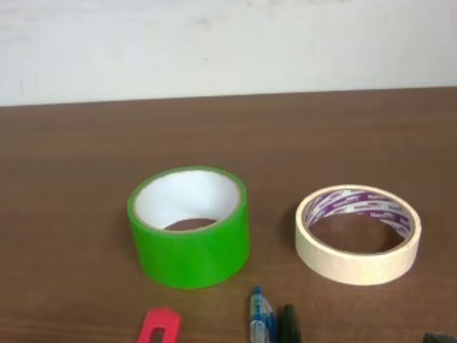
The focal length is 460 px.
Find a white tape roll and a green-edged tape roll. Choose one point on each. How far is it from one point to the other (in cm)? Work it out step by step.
White tape roll: pixel (350, 267), depth ~ 31.9 cm
Green-edged tape roll: pixel (193, 258), depth ~ 32.2 cm
Offset in the image plane ~ 10.9 cm
Depth offset = 32.2 - 31.9 = 0.3 cm
Total distance = sqrt(offset in the image plane**2 + depth offset**2) = sqrt(10.9**2 + 0.3**2) = 10.9 cm
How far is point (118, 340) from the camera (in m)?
0.30
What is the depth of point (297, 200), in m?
0.41
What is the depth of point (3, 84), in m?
0.65
